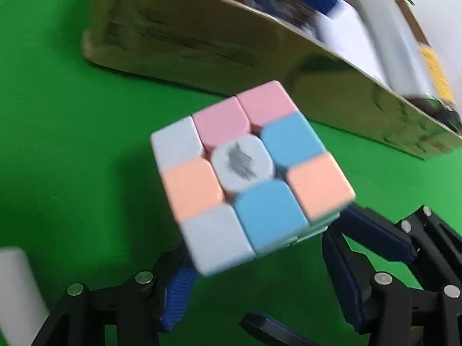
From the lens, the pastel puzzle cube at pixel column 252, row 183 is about 8.0 cm away.
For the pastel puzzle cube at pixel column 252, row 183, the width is 5.6 cm.
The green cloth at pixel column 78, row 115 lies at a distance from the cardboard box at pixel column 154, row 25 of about 6.4 cm.
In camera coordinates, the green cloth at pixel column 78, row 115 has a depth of 10.7 cm.
